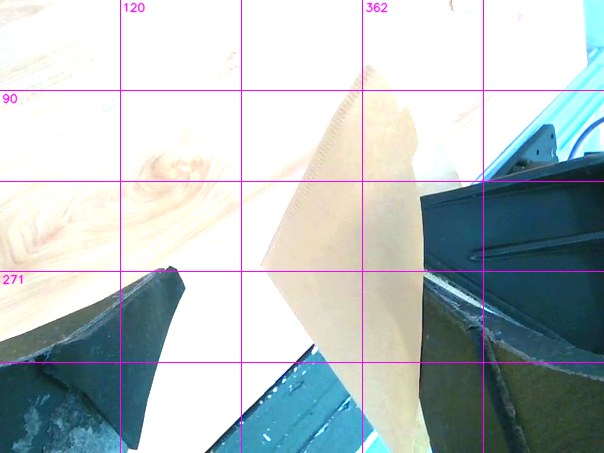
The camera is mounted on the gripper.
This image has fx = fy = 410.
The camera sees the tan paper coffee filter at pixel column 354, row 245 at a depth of 5.7 inches.
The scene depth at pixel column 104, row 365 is 3.6 inches.
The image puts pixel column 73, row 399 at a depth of 3.1 inches.
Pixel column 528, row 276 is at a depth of 5.2 inches.
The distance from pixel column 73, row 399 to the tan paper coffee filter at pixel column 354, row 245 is 3.8 inches.
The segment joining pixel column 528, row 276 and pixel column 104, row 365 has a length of 5.0 inches.
